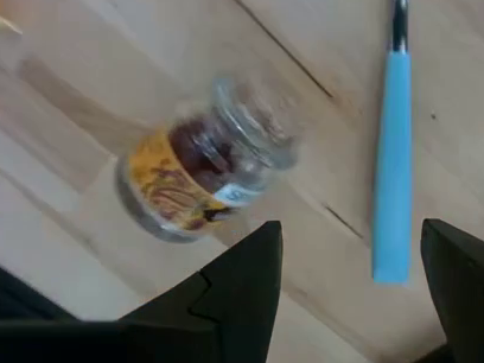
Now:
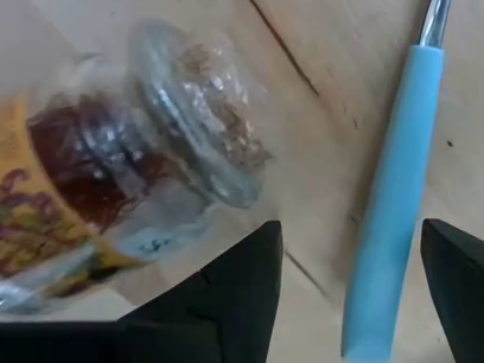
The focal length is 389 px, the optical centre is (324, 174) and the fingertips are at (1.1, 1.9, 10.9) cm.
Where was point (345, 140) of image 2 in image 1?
[356, 125]
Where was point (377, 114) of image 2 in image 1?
[374, 103]
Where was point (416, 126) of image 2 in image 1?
[400, 115]
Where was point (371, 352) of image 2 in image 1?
[394, 274]
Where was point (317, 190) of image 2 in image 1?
[341, 163]
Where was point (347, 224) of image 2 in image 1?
[366, 185]
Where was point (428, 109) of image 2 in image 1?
[406, 101]
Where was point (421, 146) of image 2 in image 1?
[406, 131]
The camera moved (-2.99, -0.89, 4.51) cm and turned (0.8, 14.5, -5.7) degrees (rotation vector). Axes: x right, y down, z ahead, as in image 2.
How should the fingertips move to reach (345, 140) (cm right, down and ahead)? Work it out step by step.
In image 1: (356, 125)
Lens distortion: small
With the camera's turn undone = (356, 125) rotated by (-0.8, -14.5, 5.7) degrees = (262, 129)
Shift in x = 262 − 345 = -83 px
Pixels from centre = 262 − 324 = -62 px
Depth = (focal length × move right − pixels from centre × move ahead) ÷ shift = (389 × (-2.99) − (-62) × 4.51) ÷ (-83) = (-1163.11 − (-279.62)) ÷ (-83) = -883.49 ÷ (-83) = 10.6 cm
Right of the camera = (x − centre x) × depth ÷ focal length = (345 − 324) × 10.6 ÷ 389 = 0.6 cm
Down from the camera = (y − centre y) × depth ÷ focal length = (140 − 174) × 10.6 ÷ 389 = -0.9 cm
Offset = (right, down, depth) − fingertips = (0.6, -0.9, 10.6) − (1.1, 1.9, 10.9) = (-0.5, -2.8, -0.3) cm
If I closed now, would that point be between the fingertips? no
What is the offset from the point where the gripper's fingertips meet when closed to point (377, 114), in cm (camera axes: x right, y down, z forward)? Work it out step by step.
In image 1: (374, 103)
Lens distortion: small
With the camera's turn undone = (374, 103) rotated by (-0.8, -14.5, 5.7) degrees = (282, 109)
Shift in x = 282 − 377 = -95 px
Pixels from centre = 282 − 324 = -42 px
Depth = (focal length × move right − pixels from centre × move ahead) ÷ shift = (389 × (-2.99) − (-42) × 4.51) ÷ (-95) = (-1163.11 − (-189.42)) ÷ (-95) = -973.69 ÷ (-95) = 10.2 cm
Right of the camera = (x − centre x) × depth ÷ focal length = (377 − 324) × 10.2 ÷ 389 = 1.4 cm
Down from the camera = (y − centre y) × depth ÷ focal length = (114 − 174) × 10.2 ÷ 389 = -1.6 cm
Offset = (right, down, depth) − fingertips = (1.4, -1.6, 10.2) − (1.1, 1.9, 10.9) = (0.3, -3.5, -0.7) cm
If I closed now, would that point be between the fingertips? no
